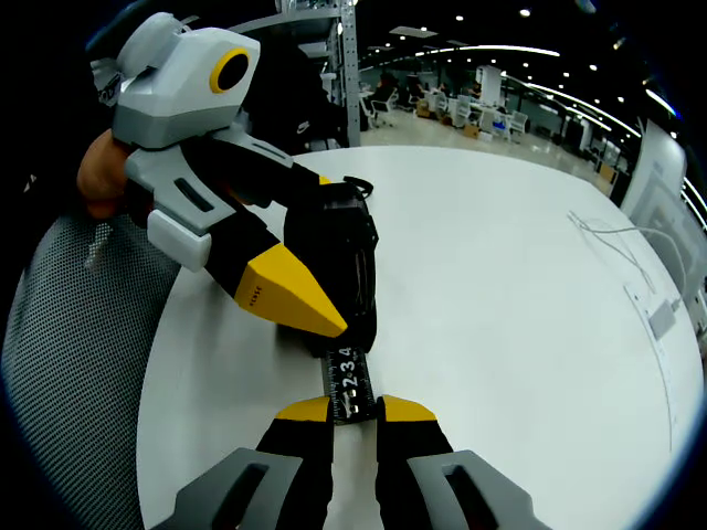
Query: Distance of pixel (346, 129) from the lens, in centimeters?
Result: 83.6 cm
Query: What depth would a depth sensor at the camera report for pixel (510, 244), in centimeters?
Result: 20.4 cm
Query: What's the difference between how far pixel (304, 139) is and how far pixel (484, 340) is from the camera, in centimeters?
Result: 68.5 cm
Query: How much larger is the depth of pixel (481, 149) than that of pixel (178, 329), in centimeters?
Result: 240.1 cm
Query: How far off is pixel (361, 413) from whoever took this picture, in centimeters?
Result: 10.5 cm
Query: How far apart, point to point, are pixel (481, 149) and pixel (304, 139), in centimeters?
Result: 291.8 cm
